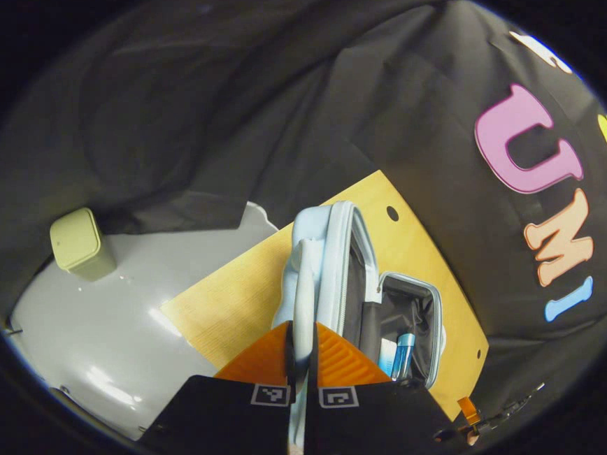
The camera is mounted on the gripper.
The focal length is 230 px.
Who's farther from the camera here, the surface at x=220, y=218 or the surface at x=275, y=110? surface at x=220, y=218
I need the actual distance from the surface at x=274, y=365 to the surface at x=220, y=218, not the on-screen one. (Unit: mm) 902
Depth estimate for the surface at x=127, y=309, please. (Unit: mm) 573
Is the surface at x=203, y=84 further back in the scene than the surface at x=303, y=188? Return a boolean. False
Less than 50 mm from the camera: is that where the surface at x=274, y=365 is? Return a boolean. False
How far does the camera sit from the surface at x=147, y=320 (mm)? 598
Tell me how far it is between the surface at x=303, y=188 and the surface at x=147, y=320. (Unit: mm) 864
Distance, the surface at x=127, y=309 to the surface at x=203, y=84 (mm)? 830
